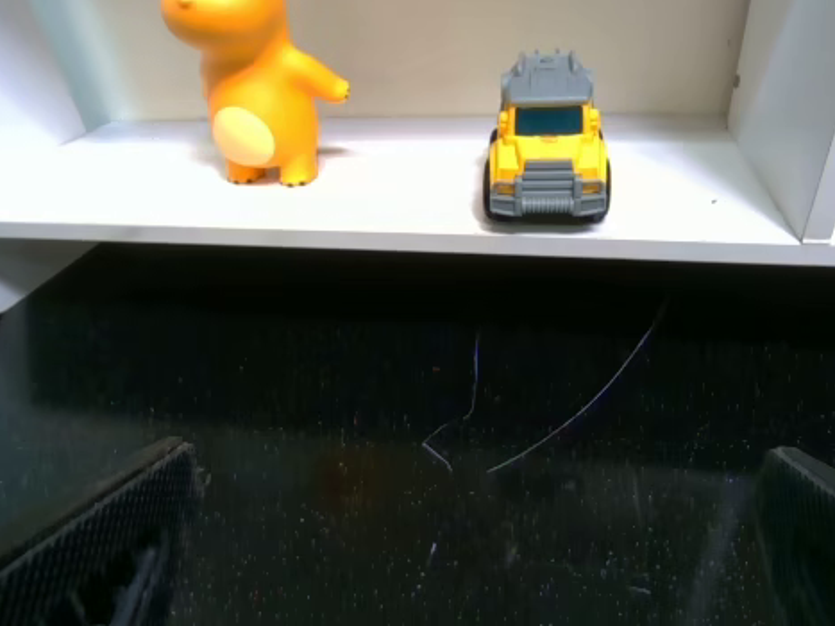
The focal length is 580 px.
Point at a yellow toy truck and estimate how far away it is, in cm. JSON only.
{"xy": [548, 181], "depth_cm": 26.9}
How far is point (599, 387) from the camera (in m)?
0.33
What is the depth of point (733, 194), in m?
0.32
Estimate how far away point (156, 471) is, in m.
0.09
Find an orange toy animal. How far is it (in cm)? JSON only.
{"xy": [265, 81], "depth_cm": 32.7}
